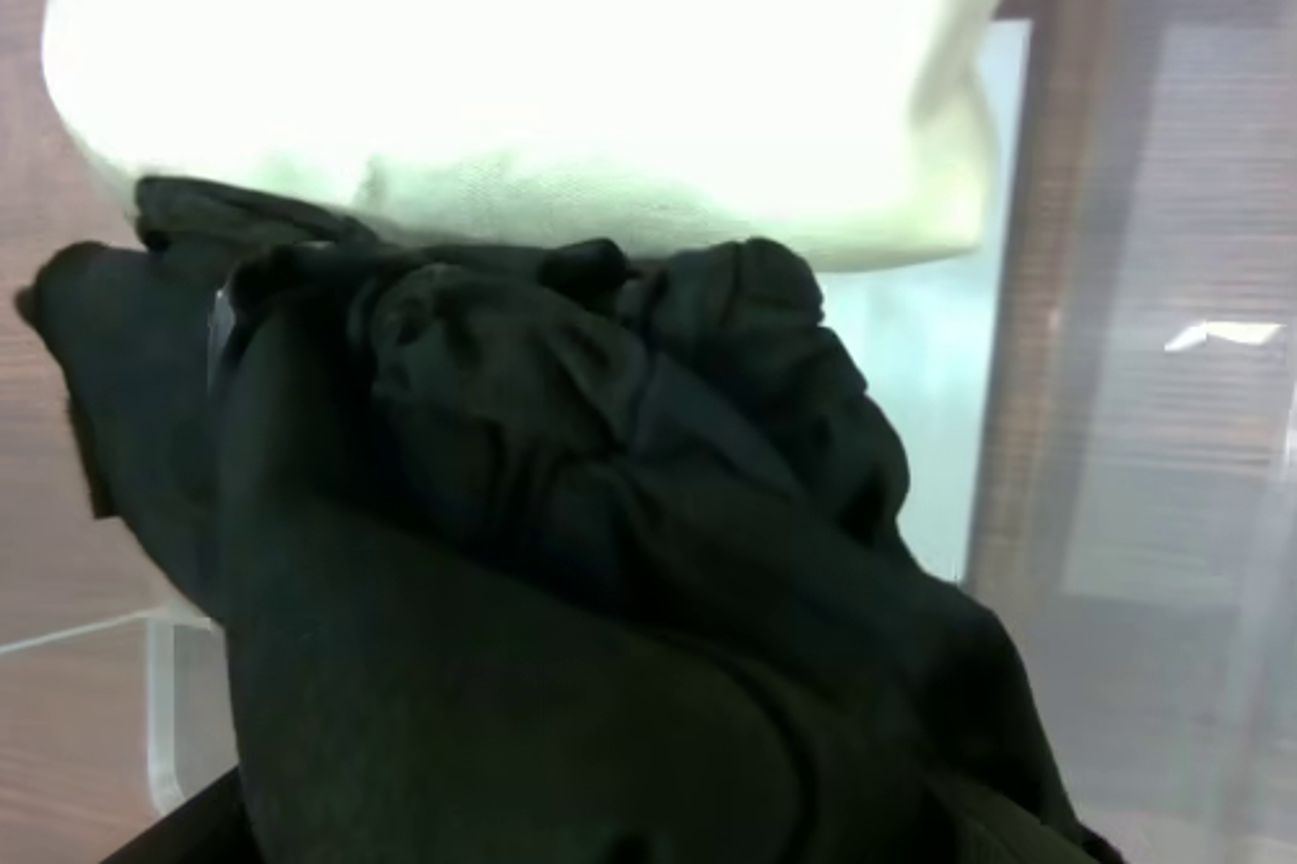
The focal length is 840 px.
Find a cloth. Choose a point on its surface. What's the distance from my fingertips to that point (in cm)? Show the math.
Where the fingertips would meet: at (615, 768), depth ~ 9.5 cm
Cloth: at (673, 123), depth ~ 13.9 cm
Forward = object depth - fingertip depth = 13.9 - 9.5 = 4.4 cm
Right of the fingertips ~ 0.9 cm
Down from the fingertips ~ -9.0 cm
Distance = sqrt(forward**2 + right**2 + down**2) = sqrt(4.4**2 + 0.9**2 + (-9.0)**2) = 10.1 cm
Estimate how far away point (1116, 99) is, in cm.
18.2
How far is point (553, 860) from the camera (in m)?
0.067
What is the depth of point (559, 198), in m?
0.149
